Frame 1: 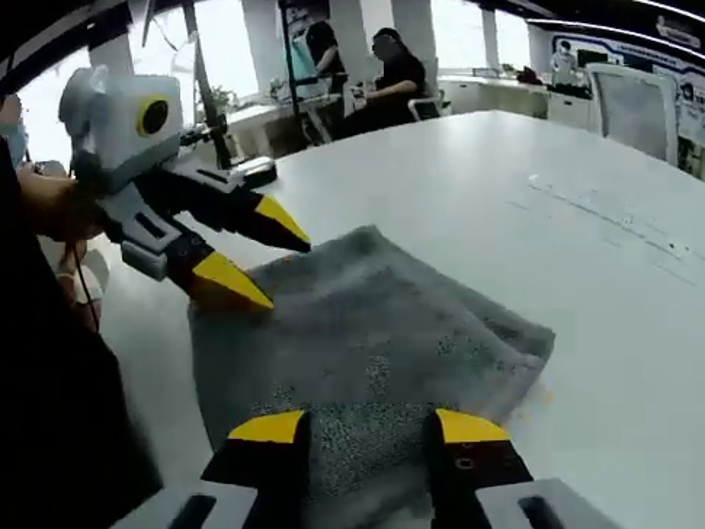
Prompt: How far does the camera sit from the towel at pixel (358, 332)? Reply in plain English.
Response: Looks like 159 mm.

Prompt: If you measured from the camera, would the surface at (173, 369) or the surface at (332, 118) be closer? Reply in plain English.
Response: That would be the surface at (173, 369).

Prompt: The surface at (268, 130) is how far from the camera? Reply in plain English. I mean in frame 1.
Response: Somewhere near 2477 mm.

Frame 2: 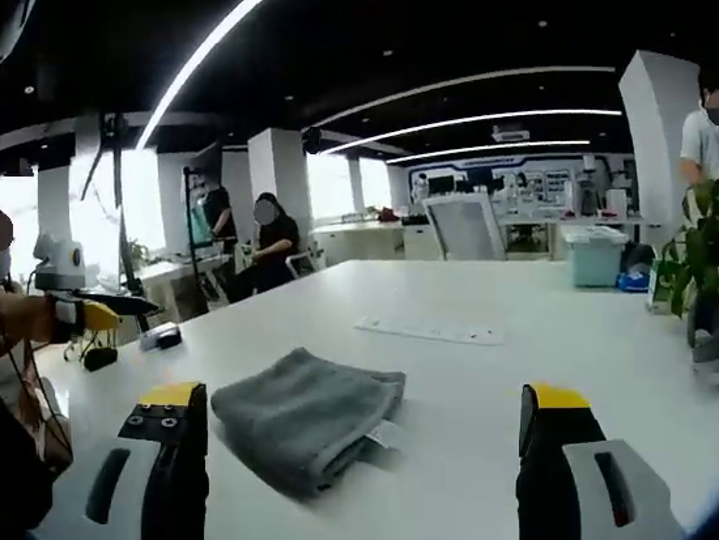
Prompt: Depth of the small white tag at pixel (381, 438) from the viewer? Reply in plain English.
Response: 238 mm, roughly.

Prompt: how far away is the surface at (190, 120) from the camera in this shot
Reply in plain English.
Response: Maybe 3009 mm.

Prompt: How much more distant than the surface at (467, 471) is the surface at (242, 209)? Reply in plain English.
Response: by 4324 mm

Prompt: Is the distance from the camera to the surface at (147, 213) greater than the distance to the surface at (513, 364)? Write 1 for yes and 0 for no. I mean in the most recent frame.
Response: 1

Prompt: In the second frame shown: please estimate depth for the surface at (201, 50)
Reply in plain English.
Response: Approximately 1477 mm.

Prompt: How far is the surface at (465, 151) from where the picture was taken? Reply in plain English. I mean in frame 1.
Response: 519 mm.

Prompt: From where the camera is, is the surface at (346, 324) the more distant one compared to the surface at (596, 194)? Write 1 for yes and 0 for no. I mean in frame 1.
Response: 0

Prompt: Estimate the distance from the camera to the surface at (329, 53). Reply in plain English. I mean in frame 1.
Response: The surface at (329, 53) sits about 2138 mm away.

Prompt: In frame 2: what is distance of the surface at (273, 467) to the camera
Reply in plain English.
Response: Estimated at 202 mm.

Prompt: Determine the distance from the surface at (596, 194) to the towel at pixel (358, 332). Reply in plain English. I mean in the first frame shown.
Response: Looks like 425 mm.

